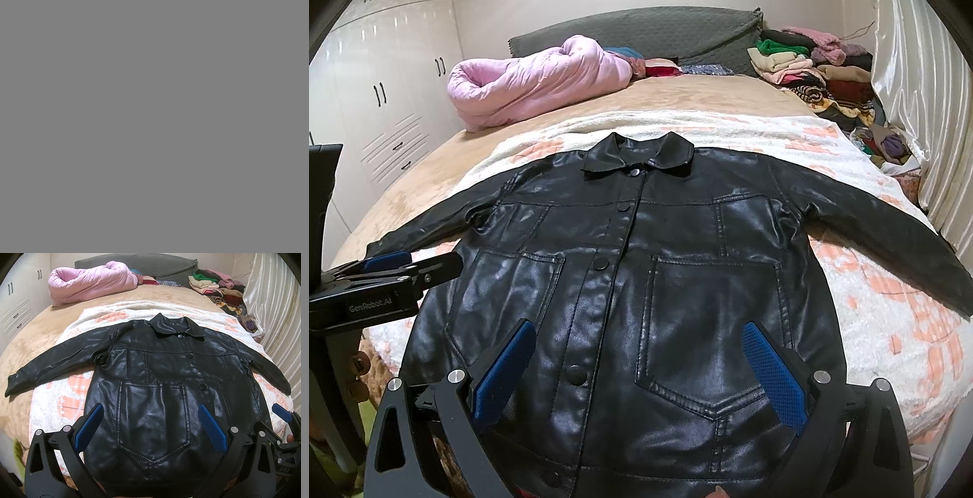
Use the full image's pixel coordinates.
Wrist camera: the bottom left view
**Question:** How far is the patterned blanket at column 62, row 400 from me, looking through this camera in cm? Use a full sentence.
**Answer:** From the viewpoint of this photo, the patterned blanket at column 62, row 400 is 19.0 cm away.

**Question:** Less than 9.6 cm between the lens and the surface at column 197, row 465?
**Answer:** No.

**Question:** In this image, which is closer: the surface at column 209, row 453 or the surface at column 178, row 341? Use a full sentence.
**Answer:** Between the surface at column 209, row 453 and the surface at column 178, row 341, the one closer to the camera is the surface at column 209, row 453.

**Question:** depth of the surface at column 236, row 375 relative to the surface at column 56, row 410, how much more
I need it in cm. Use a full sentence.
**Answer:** The surface at column 236, row 375 is more remote from the camera than the surface at column 56, row 410 by 10.2 cm.

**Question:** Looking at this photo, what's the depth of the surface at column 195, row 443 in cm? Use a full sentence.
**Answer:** Relative to the camera, the surface at column 195, row 443 sits at a depth of 16.5 cm.

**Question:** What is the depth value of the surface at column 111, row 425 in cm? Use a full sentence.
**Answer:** The surface at column 111, row 425 lies at roughly 17.4 cm from the camera.

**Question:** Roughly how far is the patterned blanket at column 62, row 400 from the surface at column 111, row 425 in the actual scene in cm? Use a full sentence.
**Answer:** Between the patterned blanket at column 62, row 400 and the surface at column 111, row 425, the distance is 12.8 cm.

